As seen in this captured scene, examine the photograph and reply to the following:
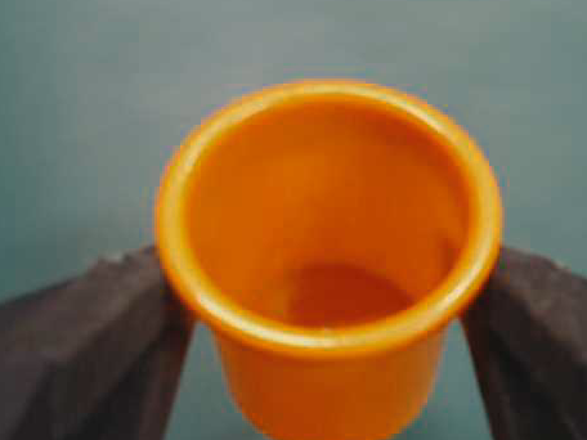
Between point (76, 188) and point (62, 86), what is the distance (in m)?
0.039

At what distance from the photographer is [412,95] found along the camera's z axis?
10.43 inches

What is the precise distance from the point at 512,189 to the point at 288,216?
4.50 inches

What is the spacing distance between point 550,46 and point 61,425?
0.718 ft

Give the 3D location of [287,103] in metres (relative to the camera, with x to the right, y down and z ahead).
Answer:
(-0.001, -0.020, 0.140)

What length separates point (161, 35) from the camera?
279mm

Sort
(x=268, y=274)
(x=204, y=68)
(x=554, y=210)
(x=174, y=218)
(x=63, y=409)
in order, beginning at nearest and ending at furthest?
1. (x=63, y=409)
2. (x=174, y=218)
3. (x=268, y=274)
4. (x=554, y=210)
5. (x=204, y=68)

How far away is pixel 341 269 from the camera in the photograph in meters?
0.168

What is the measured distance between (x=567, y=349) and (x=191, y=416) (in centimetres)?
14.4

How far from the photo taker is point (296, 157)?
14.9cm

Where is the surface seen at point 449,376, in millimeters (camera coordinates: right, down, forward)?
(44, 44, 228)

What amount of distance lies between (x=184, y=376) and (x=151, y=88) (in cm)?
9.7

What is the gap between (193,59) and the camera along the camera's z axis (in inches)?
10.80

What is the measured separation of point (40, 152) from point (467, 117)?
137mm

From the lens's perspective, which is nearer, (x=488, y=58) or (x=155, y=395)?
(x=155, y=395)

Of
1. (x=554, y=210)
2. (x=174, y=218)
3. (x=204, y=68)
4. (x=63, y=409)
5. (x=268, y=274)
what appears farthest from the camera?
(x=204, y=68)

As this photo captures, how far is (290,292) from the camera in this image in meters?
0.170

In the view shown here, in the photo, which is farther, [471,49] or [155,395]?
[471,49]

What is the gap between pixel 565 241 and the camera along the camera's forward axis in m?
0.242

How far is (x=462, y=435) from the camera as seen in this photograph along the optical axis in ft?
0.726

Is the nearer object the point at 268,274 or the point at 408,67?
the point at 268,274

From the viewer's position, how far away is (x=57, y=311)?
0.114 meters

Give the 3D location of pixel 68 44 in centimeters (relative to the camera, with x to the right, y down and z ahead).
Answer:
(-7.6, -6.0, 27.9)
